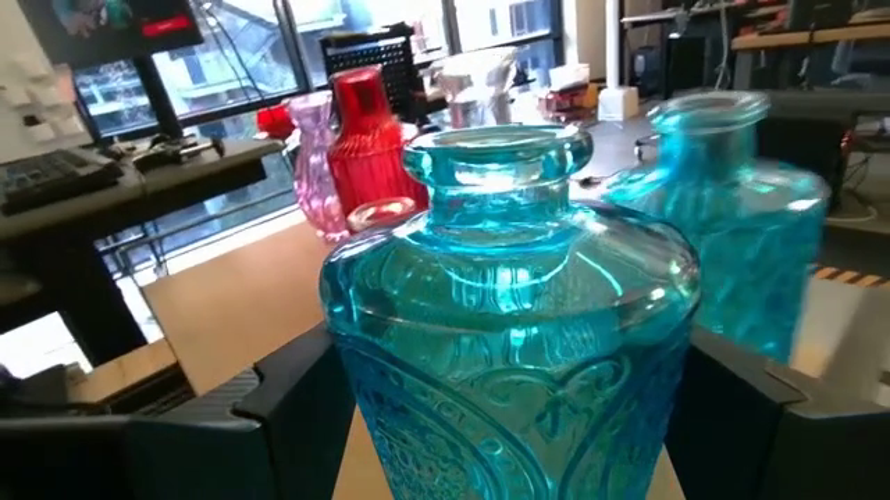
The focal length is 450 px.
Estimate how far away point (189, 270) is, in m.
0.364
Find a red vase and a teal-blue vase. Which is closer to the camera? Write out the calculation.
Red vase: at (371, 179), depth ≈ 26.0 cm
Teal-blue vase: at (511, 303), depth ≈ 6.1 cm
Compare the depths: 6.1 < 26.0
Closer to the camera: teal-blue vase
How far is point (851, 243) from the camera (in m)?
1.989
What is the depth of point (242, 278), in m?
0.335
